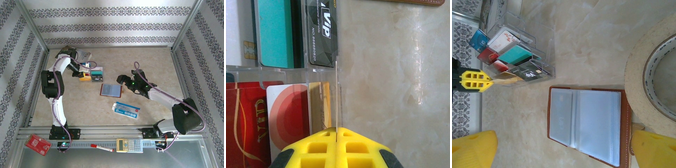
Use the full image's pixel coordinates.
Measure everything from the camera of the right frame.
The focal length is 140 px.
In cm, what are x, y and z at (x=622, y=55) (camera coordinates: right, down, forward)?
(7.8, -3.9, 18.2)

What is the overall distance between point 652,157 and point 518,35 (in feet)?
0.784

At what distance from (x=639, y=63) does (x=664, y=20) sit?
41 mm

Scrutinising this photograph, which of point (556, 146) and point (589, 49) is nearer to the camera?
point (589, 49)

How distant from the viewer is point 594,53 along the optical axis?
21.4 centimetres

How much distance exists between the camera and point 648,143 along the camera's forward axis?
77 mm

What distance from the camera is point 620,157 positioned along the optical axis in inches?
6.76

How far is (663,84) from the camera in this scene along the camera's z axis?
14.9cm

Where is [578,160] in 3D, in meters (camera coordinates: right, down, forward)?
(0.023, 0.124, 0.226)

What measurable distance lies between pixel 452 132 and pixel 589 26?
70.0cm

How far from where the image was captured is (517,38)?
235 millimetres

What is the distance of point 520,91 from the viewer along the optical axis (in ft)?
1.219

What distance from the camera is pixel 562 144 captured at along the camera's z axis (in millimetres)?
244

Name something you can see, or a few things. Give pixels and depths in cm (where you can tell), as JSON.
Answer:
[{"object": "card holder", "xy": [587, 124], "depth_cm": 20.4}, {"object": "tape roll", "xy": [653, 80], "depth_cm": 15.5}, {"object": "clear organiser", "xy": [532, 42]}]

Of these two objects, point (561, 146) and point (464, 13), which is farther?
point (464, 13)

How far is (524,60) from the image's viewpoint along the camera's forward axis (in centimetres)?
28.4

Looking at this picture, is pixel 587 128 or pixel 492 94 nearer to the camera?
pixel 587 128

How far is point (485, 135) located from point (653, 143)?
0.312 feet
